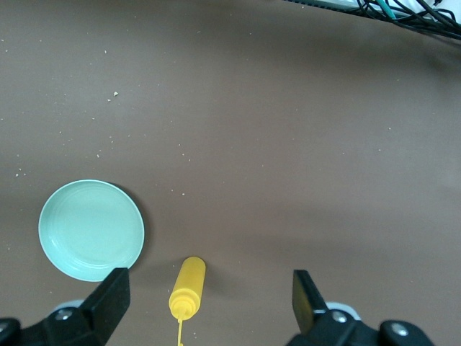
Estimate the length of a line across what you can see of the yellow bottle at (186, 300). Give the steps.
Actual span ≈ 5.1 cm
Endpoints: (170, 294), (200, 306)
Apparent span = √((200 - 170)² + (306 - 294)²) = 32 px
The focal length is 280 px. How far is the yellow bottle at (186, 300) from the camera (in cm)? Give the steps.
Distance from the camera = focal length × actual span / apparent span = 280 × 5.1 / 32 = 44.6 cm
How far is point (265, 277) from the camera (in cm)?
56.7
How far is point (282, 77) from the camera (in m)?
0.529
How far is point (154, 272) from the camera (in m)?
0.561
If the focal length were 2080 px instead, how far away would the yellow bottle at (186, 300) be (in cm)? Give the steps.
Distance from the camera = focal length × actual span / apparent span = 2080 × 5.1 / 32 = 331.5 cm
